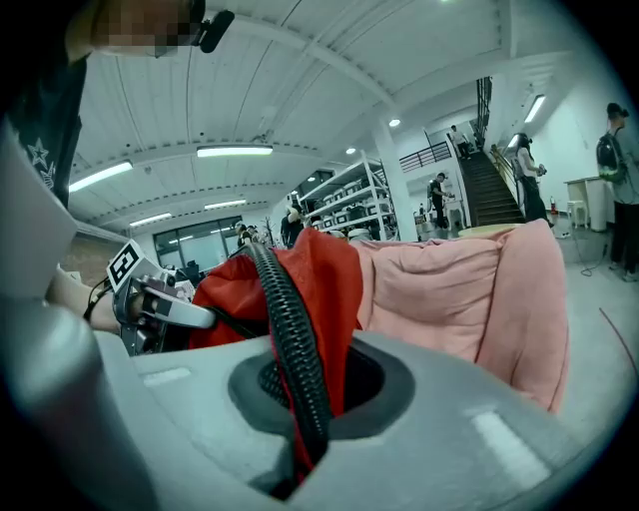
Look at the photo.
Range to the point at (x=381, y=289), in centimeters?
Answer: The camera is 47.2 cm from the point at (x=381, y=289).
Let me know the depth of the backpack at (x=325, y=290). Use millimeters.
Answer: Estimated at 94 mm.
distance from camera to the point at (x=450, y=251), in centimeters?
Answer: The depth is 31.8 cm.
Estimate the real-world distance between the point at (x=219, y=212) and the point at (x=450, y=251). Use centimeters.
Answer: Estimated: 558.3 cm.
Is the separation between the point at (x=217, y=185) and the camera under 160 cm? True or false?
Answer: false
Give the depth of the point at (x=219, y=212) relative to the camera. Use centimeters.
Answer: I'd estimate 428.9 cm.
